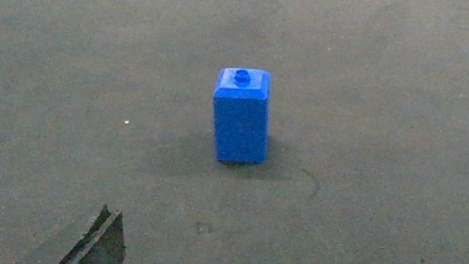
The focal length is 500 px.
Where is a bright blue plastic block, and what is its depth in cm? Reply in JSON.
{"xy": [243, 86], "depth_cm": 41.1}
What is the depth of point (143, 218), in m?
0.38
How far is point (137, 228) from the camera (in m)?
0.37
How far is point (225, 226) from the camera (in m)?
0.38
